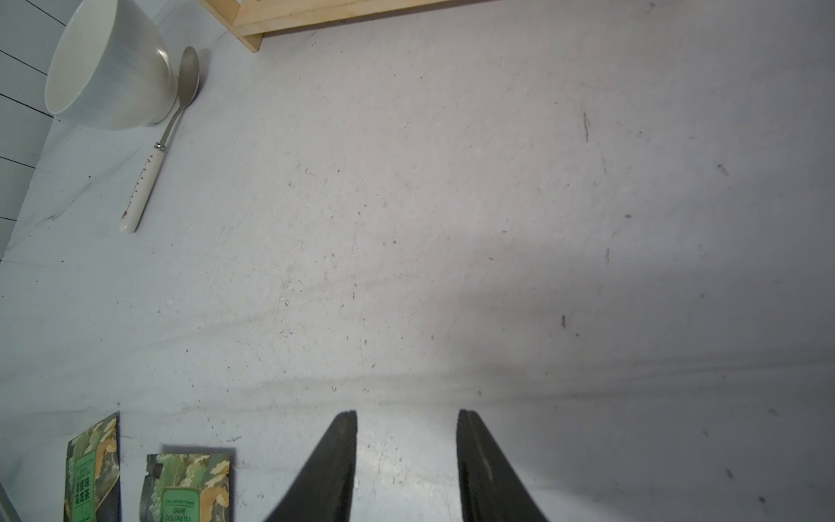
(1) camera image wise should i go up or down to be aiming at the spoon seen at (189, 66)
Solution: up
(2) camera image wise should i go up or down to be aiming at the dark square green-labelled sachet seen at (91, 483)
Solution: down
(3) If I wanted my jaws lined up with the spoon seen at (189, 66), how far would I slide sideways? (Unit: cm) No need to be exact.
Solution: 22 cm left
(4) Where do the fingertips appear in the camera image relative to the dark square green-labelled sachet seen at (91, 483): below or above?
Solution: above
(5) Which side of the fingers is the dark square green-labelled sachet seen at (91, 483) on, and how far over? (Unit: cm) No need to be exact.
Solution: 25 cm left
